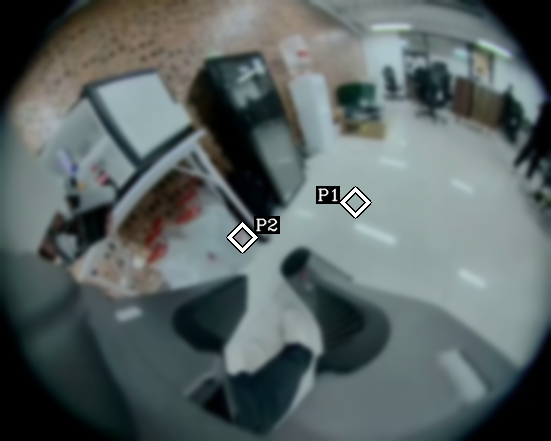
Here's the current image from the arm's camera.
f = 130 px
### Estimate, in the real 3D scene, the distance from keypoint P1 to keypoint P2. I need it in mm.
794

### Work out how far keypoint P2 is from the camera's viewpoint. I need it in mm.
742

